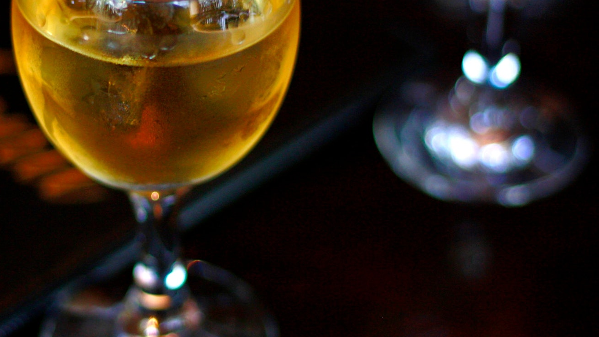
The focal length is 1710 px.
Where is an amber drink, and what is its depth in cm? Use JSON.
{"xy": [157, 50], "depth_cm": 40.2}
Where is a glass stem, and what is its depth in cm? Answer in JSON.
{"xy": [157, 304], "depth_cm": 48.4}
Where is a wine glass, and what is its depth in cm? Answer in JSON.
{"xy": [157, 111], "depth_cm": 40.8}
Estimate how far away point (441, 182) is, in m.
0.515
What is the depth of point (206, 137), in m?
0.416
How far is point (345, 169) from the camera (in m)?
0.514
